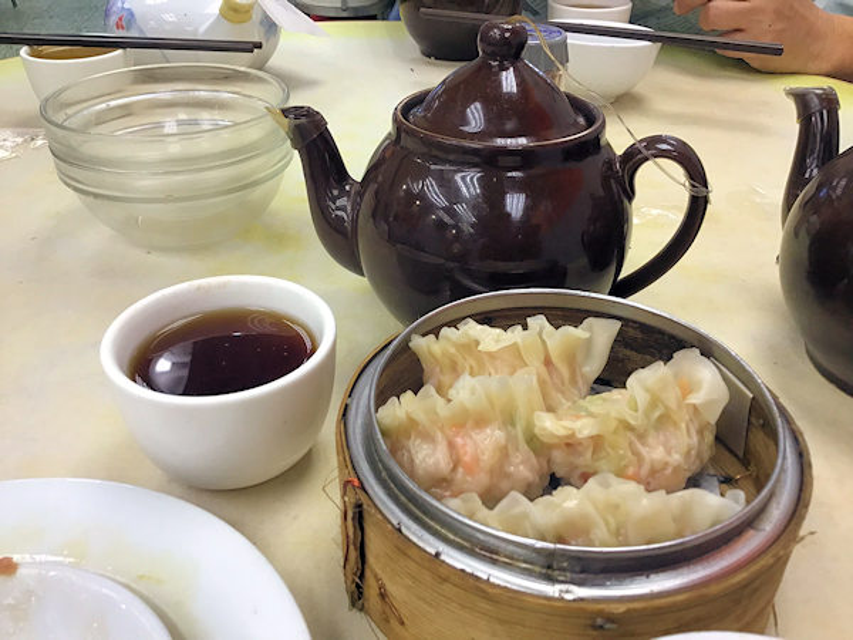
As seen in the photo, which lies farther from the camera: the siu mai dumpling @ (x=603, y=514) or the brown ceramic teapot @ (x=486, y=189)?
The brown ceramic teapot.
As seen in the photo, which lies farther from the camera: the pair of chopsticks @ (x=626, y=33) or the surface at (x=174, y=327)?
The pair of chopsticks @ (x=626, y=33).
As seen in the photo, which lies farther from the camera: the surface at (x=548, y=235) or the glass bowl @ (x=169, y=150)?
The glass bowl @ (x=169, y=150).
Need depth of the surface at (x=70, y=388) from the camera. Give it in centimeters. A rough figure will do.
I'd say 55 centimeters.
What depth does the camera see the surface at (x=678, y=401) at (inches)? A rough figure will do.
Approximately 18 inches.
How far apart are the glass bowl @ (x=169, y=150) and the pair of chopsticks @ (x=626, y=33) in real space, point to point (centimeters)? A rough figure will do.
28 centimeters
